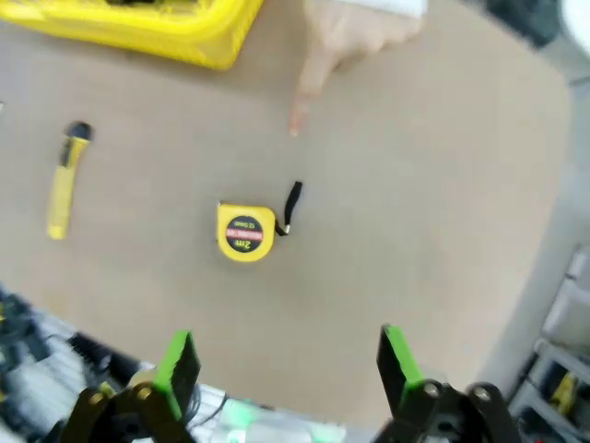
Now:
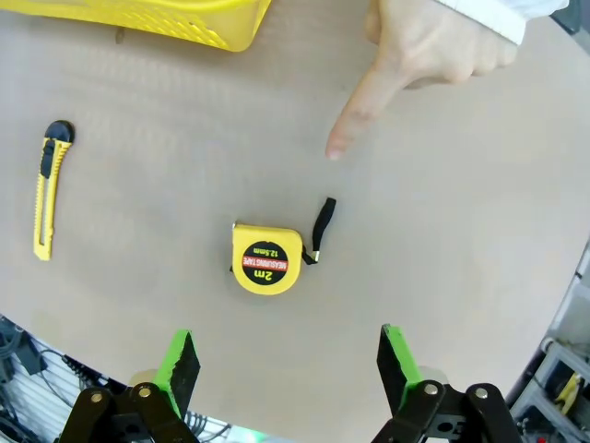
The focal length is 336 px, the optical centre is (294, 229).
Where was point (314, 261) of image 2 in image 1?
[286, 233]
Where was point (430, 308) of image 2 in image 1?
[389, 278]
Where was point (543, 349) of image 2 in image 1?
[535, 349]
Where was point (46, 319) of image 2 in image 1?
[58, 294]
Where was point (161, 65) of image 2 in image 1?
[162, 79]
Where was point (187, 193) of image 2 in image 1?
[182, 180]
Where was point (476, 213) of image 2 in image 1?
[425, 194]
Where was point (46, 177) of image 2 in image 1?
[65, 168]
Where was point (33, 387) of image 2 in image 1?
[38, 375]
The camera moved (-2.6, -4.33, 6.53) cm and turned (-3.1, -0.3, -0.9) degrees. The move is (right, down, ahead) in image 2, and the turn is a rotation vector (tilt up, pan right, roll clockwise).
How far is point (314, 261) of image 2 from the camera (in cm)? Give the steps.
In image 1: (286, 233)
Lens distortion: small
Corrected for the turn = (286, 233) rotated by (3.1, 0.3, 0.9) degrees = (288, 215)
Shift in y = 215 - 261 = -46 px
Pixels from centre = 215 - 229 = -14 px
Depth = (focal length * move down - pixels from centre * move ahead) / shift = (336 * (-4.33) - (-14) * 6.53) / (-46) = (-1454.88 - (-91.42)) / (-46) = -1363.46 / (-46) = 29.6 cm
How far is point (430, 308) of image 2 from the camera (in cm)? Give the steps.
In image 1: (389, 278)
Lens distortion: too large to triangulate
Estimated depth ~ 31.9 cm
